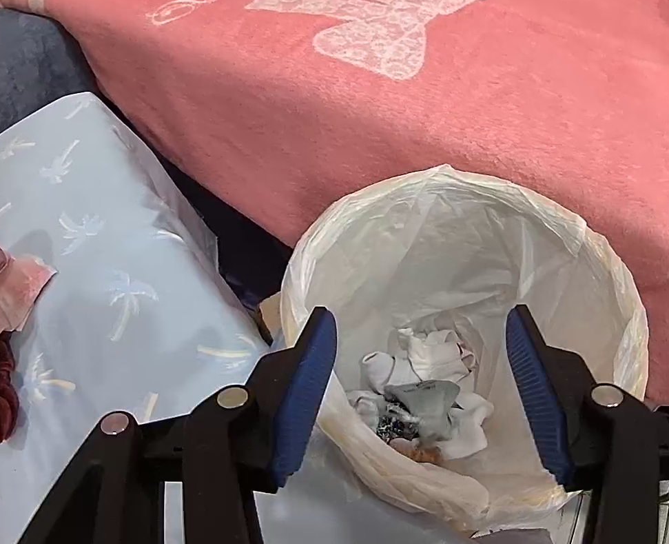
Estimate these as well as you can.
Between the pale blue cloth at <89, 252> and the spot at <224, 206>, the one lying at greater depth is the spot at <224, 206>.
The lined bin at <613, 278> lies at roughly 26.4 cm from the camera.
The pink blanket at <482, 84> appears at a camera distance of 33.6 cm.
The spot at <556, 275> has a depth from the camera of 31.5 cm.
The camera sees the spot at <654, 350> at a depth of 33.9 cm.
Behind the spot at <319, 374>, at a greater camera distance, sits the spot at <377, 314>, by 32.4 cm.
